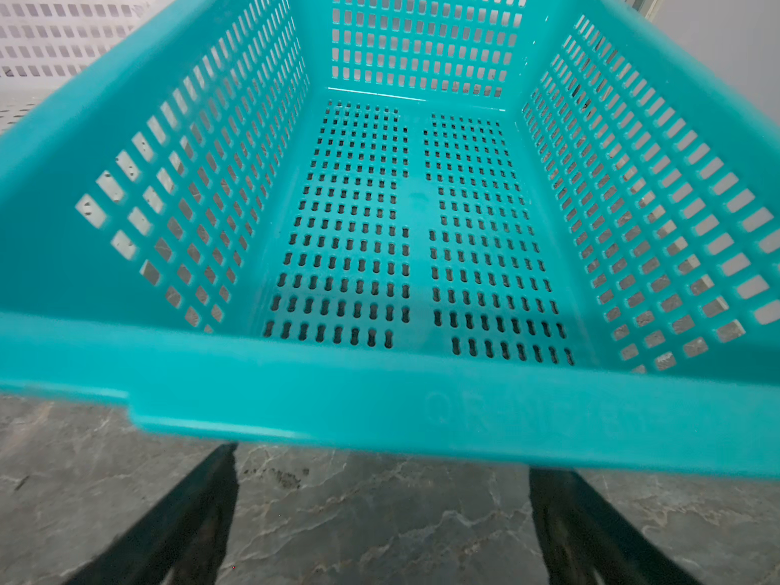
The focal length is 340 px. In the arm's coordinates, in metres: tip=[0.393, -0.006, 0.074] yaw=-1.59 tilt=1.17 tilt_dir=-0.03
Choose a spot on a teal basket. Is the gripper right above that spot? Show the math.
Teal basket: at (408, 216)
Where the gripper would land: (377, 464)
Offset right in the image ≈ 0.024 m
Offset up in the image ≈ 0.158 m
Image right, in the arm's axes = (cos(yaw), sin(yaw)) = (cos(-1.59), sin(-1.59)) = (-0.019, -1.000)
Image up, in the arm's axes = (-sin(yaw), cos(yaw)) = (1.000, -0.019)
Move = offset right × image right + offset up × image up = 0.024 × (-0.019, -1.000) + 0.158 × (1.000, -0.019) = (0.158, -0.027) m
Goal = tip + move = (0.393, -0.006) + (0.158, -0.027) = (0.551, -0.033) m
Length of the move = √(0.158² + (-0.027)²) = 0.160 m
Lined up (within 0.02 m)? 0.160 ≥ 0.02, so no
